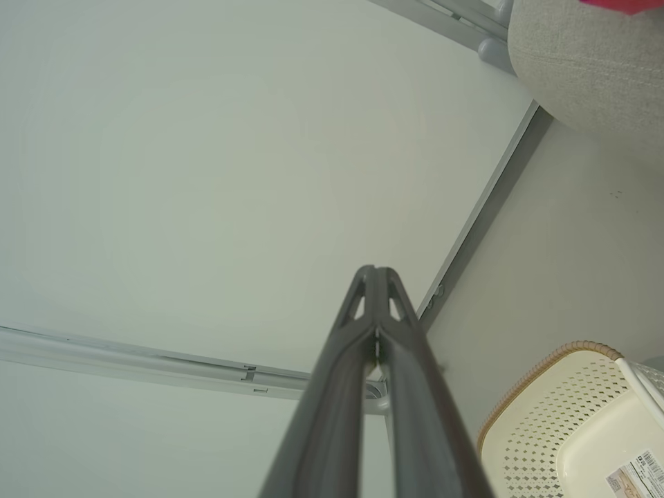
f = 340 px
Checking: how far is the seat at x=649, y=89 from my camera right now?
0.185 meters.
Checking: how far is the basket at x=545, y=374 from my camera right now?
0.409 meters.
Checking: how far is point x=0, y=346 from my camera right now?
0.829 meters.
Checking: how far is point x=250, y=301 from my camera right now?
0.913 meters.
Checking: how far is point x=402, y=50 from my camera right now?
0.621 meters.
